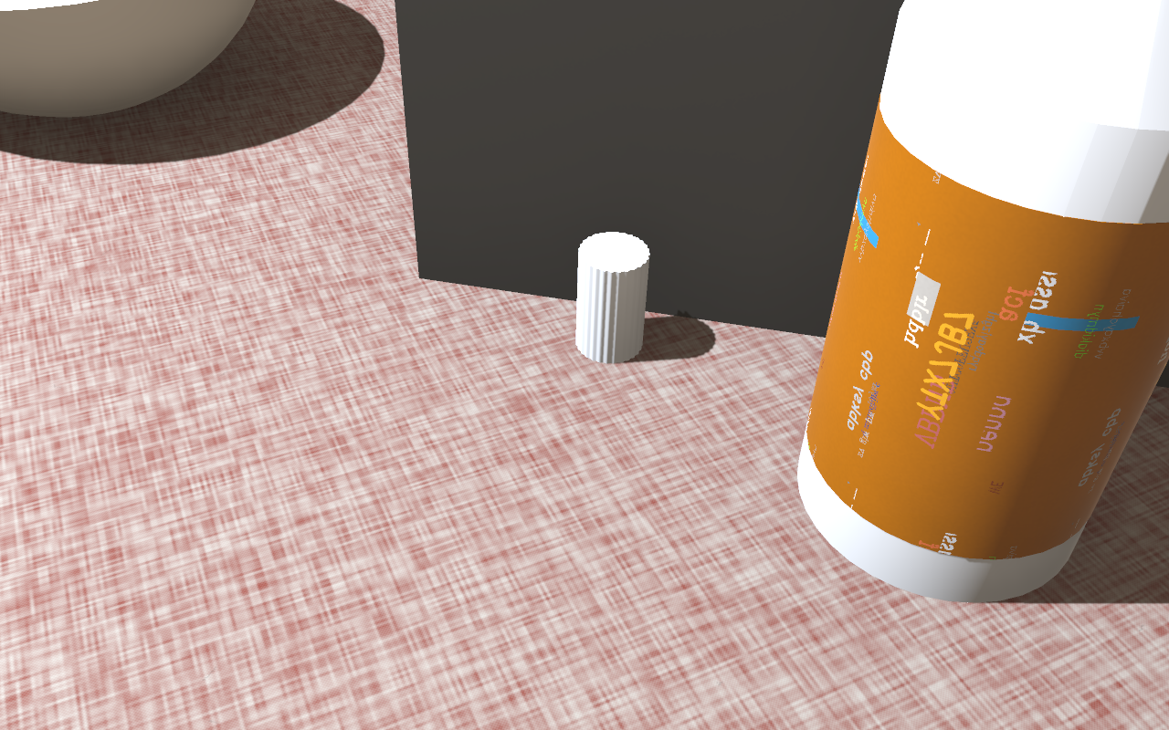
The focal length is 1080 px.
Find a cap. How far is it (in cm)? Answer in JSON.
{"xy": [611, 297], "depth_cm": 28.3}
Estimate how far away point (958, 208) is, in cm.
18.5
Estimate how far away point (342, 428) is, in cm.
27.5
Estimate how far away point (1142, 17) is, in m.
0.161
